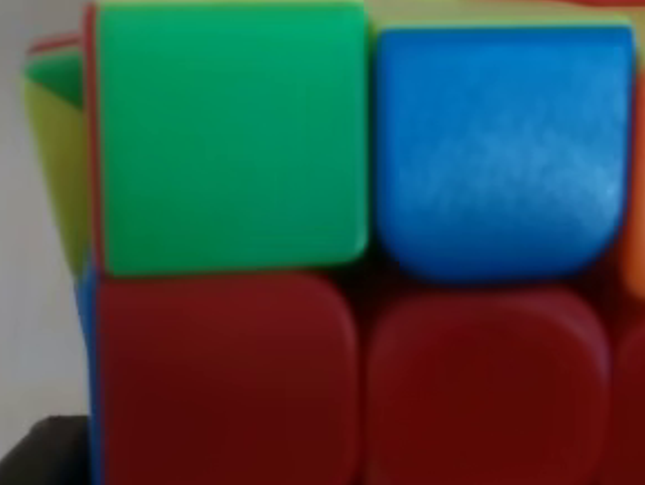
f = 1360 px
How much farther than the cube near (454, 349) is the spot at (18, 191) from the camera? Roughly is fine. Tell me briefly.
Around 15 cm, I think.

